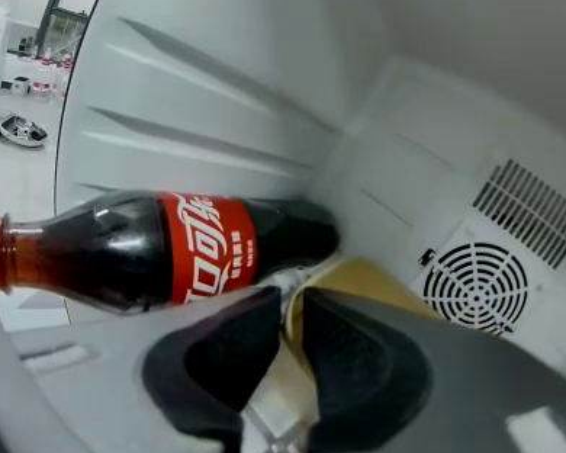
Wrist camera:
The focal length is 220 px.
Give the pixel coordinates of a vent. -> 479,286
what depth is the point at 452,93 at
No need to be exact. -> About 128 mm
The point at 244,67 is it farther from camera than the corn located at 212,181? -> Not in this picture
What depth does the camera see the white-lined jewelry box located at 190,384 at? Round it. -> Not in the image
